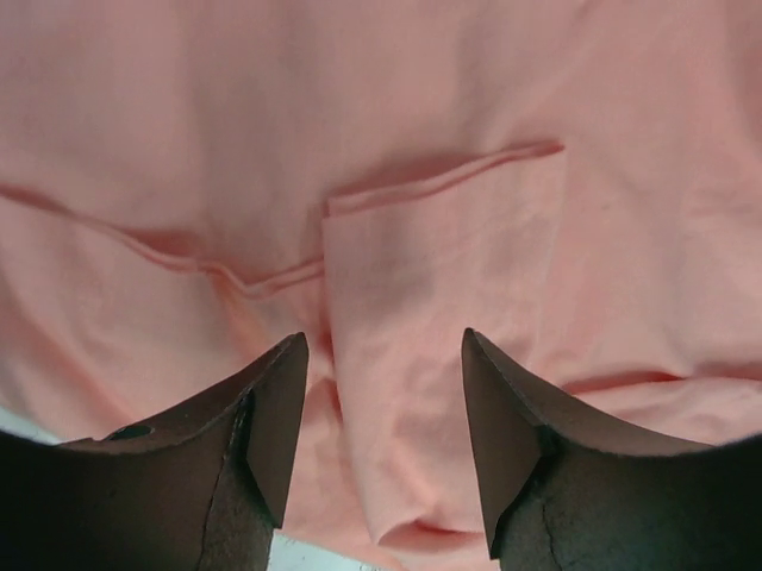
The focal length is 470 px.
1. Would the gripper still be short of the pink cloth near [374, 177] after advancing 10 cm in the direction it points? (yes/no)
No
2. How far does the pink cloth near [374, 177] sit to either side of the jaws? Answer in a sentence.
The lateral offset of the pink cloth near [374, 177] from the gripper fingertips is 0.3 cm to the left.
